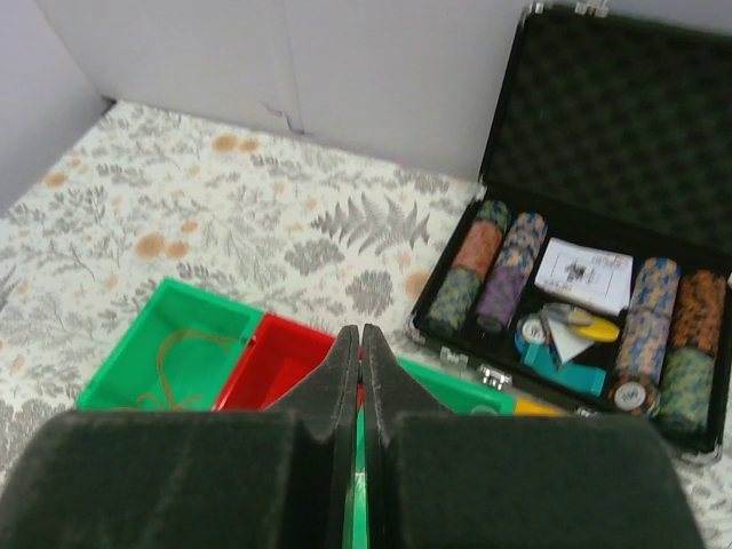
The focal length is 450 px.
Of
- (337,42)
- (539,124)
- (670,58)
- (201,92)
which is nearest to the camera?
(670,58)

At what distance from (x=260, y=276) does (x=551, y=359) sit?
0.344m

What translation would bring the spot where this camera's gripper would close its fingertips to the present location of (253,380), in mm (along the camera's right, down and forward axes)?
(-107, 78, 282)

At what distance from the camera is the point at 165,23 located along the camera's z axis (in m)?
0.609

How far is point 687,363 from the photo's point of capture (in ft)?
1.373

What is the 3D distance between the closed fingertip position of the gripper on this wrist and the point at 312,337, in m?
0.277

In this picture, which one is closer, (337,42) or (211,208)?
(337,42)

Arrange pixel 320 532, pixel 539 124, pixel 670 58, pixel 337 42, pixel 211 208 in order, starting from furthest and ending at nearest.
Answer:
pixel 211 208
pixel 337 42
pixel 539 124
pixel 670 58
pixel 320 532

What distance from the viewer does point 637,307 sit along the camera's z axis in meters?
0.458

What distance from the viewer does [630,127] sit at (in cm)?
44.2

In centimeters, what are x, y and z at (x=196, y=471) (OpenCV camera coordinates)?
(-1.2, 1.4, 3.2)

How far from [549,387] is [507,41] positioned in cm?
35.4

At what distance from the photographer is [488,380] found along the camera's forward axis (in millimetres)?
436

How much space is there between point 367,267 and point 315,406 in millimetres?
471

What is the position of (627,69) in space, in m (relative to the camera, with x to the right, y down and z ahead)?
(0.241, -0.194, 0.411)

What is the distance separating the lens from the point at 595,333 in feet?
1.468

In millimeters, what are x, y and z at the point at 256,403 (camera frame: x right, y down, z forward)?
(-110, 124, 450)

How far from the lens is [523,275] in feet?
1.582

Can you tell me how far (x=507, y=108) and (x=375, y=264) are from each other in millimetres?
230

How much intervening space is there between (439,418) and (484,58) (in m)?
0.535

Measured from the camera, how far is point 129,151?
2.272ft

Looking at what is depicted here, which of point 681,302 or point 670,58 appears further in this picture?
point 681,302

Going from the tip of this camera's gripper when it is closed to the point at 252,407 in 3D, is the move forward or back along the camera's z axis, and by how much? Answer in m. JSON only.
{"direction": "forward", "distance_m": 0.296}

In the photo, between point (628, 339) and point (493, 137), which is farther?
point (493, 137)

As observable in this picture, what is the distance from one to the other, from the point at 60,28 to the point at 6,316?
45.3cm

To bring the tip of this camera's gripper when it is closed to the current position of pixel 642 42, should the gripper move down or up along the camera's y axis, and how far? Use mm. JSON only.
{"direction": "up", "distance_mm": 227}

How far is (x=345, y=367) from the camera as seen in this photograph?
105 millimetres
